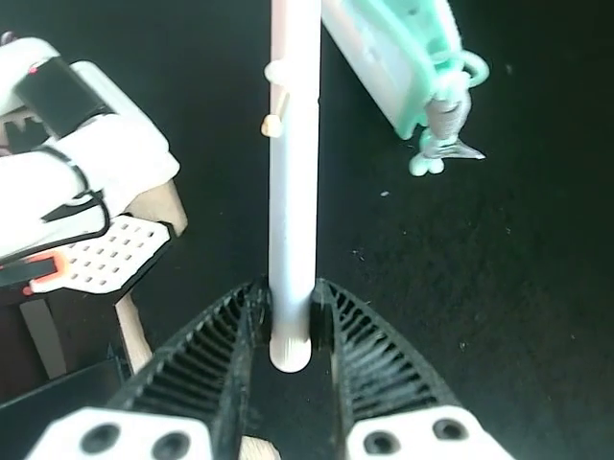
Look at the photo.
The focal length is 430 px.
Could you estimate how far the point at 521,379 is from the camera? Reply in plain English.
The distance from the camera to the point at 521,379 is 0.332 m.
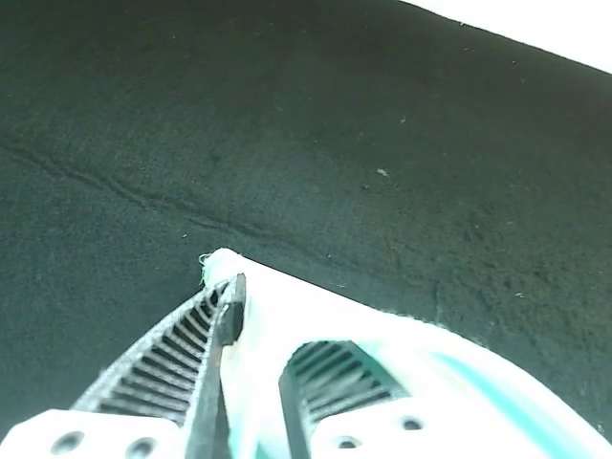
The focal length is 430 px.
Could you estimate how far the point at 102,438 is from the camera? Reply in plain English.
The distance from the camera to the point at 102,438 is 0.068 m.
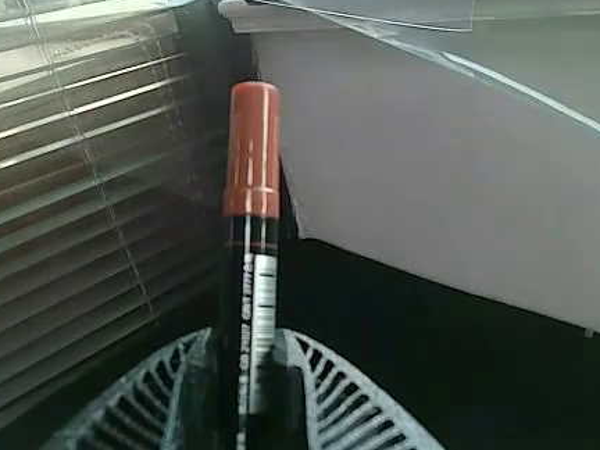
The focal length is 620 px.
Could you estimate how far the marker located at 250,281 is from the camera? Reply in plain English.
The distance from the camera to the marker located at 250,281 is 0.130 m.
